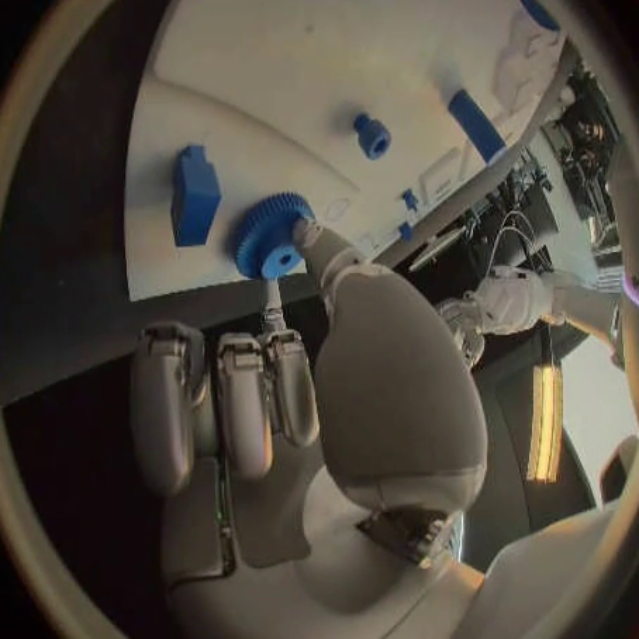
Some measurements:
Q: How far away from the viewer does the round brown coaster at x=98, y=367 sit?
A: round brown coaster not found
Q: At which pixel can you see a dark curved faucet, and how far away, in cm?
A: no dark curved faucet in view
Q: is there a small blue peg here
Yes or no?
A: yes
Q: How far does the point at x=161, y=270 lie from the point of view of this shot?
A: 10.3 centimeters
